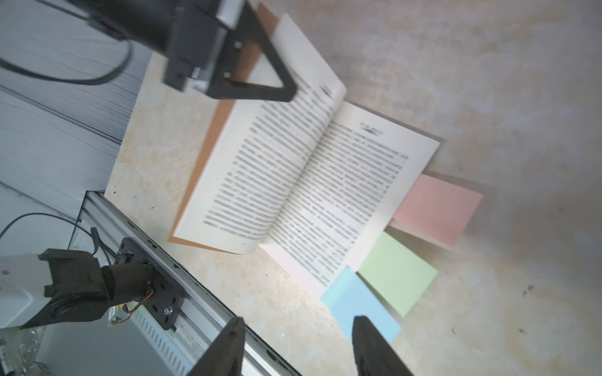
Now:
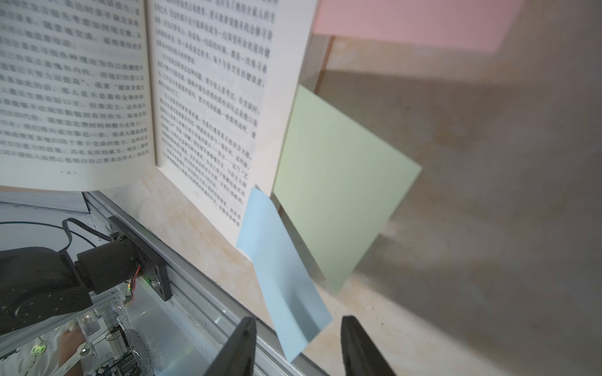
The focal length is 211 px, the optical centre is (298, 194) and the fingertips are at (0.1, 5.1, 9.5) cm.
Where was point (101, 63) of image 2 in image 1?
[265, 188]
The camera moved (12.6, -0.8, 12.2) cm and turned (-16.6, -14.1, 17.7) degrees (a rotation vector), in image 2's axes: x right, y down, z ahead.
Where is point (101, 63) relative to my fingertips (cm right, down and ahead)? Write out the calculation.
Same point in image 1: (265, 188)
Lens distortion: small
Corrected for the turn = (265, 188) rotated by (16.6, 14.1, -17.7) degrees = (306, 128)
Disparity in x = 306 - 101 = 205 px
Pixels from centre = 306 - 298 = 8 px
Depth = (focal length * move right - pixels from centre * move ahead) / disparity = (211 * 12.6 - 8 * 12.2) / 205 = (2658.6 - 97.6) / 205 = 2561 / 205 = 12.5 cm
Right of the camera ≈ -11.7 cm
Down from the camera ≈ -7.3 cm
Offset = (right, down, depth) - fingertips = (-11.7, -7.3, 12.5) - (0.1, 5.1, 9.5) = (-11.8, -12.4, 3.0) cm
Between the fingers? no
